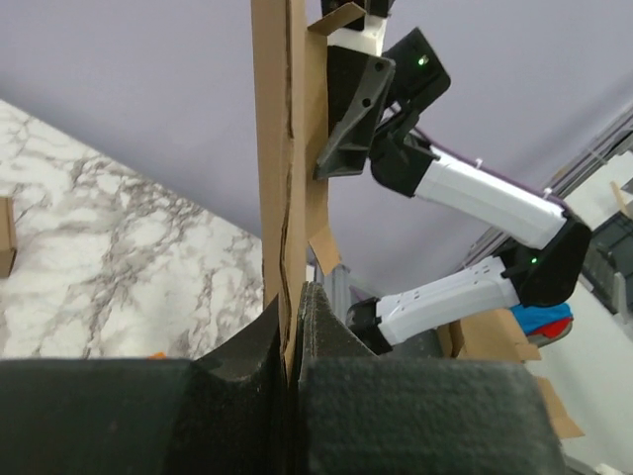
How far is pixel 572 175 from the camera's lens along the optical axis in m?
0.741

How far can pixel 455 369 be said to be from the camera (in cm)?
3.3

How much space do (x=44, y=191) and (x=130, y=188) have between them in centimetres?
14.1

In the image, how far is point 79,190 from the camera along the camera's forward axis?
633 millimetres

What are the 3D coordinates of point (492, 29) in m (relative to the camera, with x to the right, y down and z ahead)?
(0.279, -0.346, 0.623)

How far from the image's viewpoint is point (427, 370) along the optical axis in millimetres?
33

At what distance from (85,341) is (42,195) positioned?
0.862 ft

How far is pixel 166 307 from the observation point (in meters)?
0.572

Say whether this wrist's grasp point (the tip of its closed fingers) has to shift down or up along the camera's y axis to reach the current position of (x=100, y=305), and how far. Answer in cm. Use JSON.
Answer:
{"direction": "down", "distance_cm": 6.5}

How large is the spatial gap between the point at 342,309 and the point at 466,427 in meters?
0.795

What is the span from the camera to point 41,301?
472 millimetres

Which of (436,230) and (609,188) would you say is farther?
(609,188)

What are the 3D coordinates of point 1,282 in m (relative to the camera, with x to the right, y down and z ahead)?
(-0.384, 0.048, 0.462)

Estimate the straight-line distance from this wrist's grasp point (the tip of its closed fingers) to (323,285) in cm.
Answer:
69.0

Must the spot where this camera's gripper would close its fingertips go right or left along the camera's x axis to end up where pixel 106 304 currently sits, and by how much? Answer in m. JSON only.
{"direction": "left", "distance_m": 0.282}

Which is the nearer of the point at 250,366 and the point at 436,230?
the point at 250,366

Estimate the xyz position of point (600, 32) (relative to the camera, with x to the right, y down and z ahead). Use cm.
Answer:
(45.5, -34.1, 62.2)

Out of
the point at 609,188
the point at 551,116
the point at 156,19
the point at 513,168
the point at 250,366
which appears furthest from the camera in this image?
the point at 609,188

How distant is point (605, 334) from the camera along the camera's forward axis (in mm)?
2087

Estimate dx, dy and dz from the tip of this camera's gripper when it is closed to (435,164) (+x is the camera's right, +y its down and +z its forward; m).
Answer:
(0.137, -0.106, 0.287)

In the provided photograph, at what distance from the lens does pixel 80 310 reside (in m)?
0.494

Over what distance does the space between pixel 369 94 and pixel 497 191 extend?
0.215 meters

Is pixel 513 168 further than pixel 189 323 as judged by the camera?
Yes

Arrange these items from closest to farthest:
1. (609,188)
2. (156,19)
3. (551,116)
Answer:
(156,19)
(551,116)
(609,188)

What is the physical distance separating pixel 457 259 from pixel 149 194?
0.684m

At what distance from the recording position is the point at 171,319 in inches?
22.15

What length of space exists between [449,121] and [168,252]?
1.819 feet
